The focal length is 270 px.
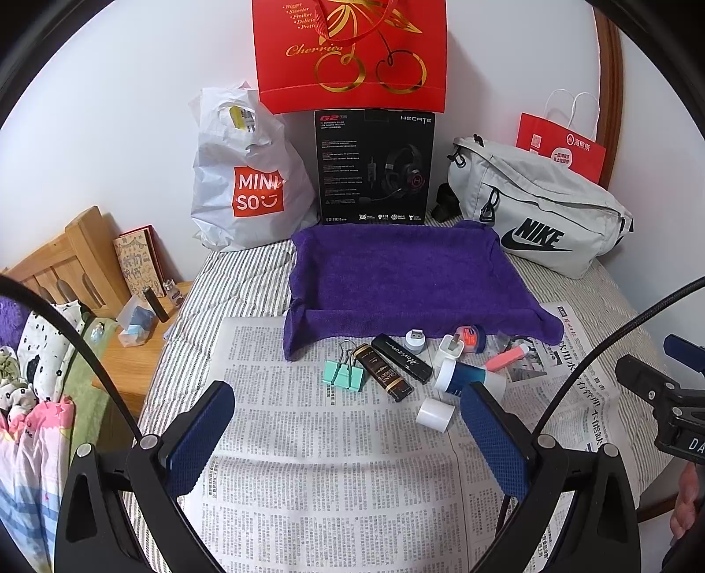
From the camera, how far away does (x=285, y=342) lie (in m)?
0.295

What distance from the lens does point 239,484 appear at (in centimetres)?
20.1

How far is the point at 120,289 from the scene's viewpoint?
61.2 cm

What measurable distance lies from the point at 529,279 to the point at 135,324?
0.877 metres

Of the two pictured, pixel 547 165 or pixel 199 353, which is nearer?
pixel 199 353

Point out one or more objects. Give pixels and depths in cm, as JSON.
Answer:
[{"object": "black case", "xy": [402, 357], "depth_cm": 29.6}, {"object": "blue-and-white bottle", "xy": [463, 375], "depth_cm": 24.9}, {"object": "black headset box", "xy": [375, 168], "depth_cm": 44.0}, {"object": "mint binder clip", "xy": [344, 375], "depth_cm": 28.1}, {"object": "wooden bedside table", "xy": [129, 352], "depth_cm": 51.8}, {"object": "purple cloth tray", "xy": [410, 269], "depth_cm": 41.4}]

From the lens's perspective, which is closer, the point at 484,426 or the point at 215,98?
the point at 484,426

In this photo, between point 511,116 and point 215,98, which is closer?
point 215,98

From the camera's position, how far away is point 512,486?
5.7 centimetres

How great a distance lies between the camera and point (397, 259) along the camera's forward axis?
43.3 centimetres

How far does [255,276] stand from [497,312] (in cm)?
36.4

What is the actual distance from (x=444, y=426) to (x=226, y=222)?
44.7 centimetres

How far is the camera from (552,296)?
1.218 feet

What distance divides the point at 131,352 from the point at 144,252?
27.9 cm

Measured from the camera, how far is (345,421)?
255 millimetres

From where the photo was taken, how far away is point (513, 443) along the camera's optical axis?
64mm

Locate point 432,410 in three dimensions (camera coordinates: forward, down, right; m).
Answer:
(0.234, 0.098, 0.079)

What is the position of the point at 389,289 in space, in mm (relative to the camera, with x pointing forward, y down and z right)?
(384, -24, 58)
